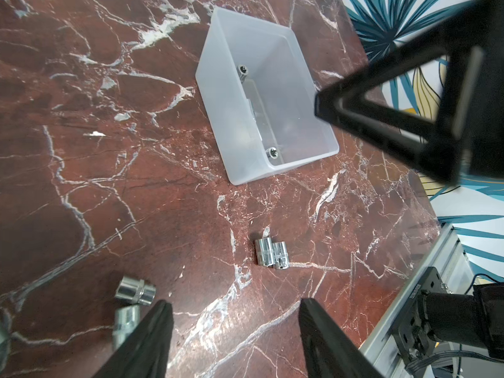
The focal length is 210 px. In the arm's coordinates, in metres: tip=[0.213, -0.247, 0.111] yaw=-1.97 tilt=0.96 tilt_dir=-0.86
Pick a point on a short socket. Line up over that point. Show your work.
Short socket: at (137, 292)
Spot straight below the gripper: (169, 291)
Gap right in the image ≈ -0.026 m
Gap up in the image ≈ 0.001 m
Image right, in the arm's axes = (cos(yaw), sin(yaw)) = (cos(-1.97), sin(-1.97)) = (-0.389, -0.921)
Image up, in the arm's axes = (-sin(yaw), cos(yaw)) = (0.921, -0.389)
Move = gap right × image right + gap up × image up = -0.026 × (-0.389, -0.921) + 0.001 × (0.921, -0.389) = (0.011, 0.024) m
New position = tip + move = (0.213, -0.247) + (0.011, 0.024) = (0.224, -0.223) m
Distance to move = √(0.011² + 0.024²) = 0.026 m
Lined up already (within 0.02 m)? 0.026 ≥ 0.02, so no
